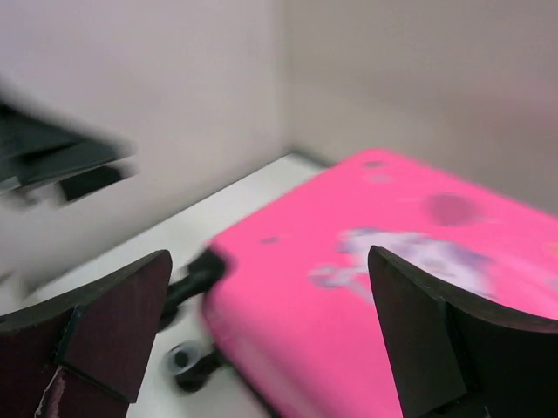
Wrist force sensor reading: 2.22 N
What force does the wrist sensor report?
2.22 N
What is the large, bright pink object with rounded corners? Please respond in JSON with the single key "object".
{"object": "suitcase"}
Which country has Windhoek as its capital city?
Windhoek is the capital city of Namibia.
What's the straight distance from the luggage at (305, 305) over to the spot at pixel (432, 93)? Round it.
Looks like 20in.
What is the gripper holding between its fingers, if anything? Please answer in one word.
Nothing
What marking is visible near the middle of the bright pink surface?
A blurred, pale whitish-purple patch
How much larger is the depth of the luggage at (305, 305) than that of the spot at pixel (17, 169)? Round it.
Something like 3in.
